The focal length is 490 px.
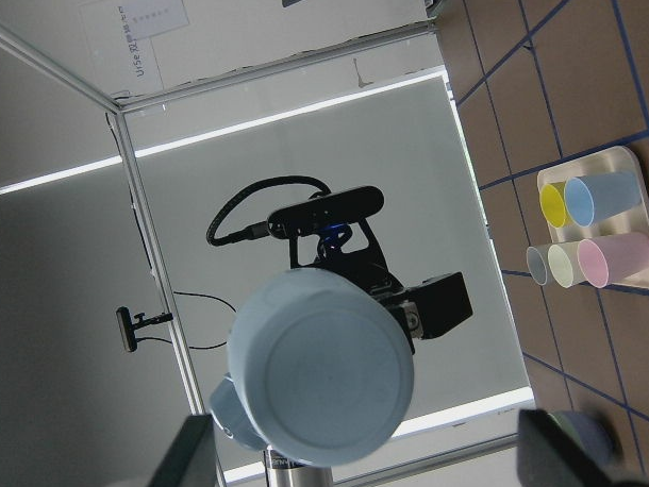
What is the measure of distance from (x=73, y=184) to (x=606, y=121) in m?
2.434

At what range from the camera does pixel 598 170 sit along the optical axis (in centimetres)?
80.3

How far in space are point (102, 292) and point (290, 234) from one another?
2.418 m

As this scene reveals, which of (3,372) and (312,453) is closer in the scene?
(312,453)

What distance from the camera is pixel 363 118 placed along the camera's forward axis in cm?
249.2

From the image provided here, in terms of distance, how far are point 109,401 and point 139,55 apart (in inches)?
69.14

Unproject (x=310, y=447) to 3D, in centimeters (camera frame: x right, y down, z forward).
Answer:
(-0.6, 8.8, 21.3)

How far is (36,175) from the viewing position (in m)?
2.499

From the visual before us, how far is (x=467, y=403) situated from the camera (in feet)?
8.048

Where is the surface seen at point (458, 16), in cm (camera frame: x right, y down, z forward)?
(32.2, -54.8, 119.2)

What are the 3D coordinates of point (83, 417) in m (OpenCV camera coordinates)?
(-1.231, 0.890, 2.527)

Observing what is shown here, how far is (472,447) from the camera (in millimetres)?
1508

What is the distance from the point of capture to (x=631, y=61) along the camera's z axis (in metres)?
0.668

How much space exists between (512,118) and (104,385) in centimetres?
233.1

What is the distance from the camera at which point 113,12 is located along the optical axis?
247.2 centimetres

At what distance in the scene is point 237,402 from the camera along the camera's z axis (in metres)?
0.450

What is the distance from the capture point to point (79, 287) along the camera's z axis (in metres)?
2.510

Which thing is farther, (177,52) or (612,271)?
(177,52)

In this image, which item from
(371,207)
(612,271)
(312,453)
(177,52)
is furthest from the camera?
(177,52)

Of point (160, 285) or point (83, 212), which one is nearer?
point (160, 285)

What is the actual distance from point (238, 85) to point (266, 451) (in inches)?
42.98

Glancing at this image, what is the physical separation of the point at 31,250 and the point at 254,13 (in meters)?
1.642

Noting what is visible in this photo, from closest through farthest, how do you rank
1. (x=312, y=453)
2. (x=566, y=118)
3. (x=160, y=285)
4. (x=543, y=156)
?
(x=312, y=453) → (x=566, y=118) → (x=543, y=156) → (x=160, y=285)
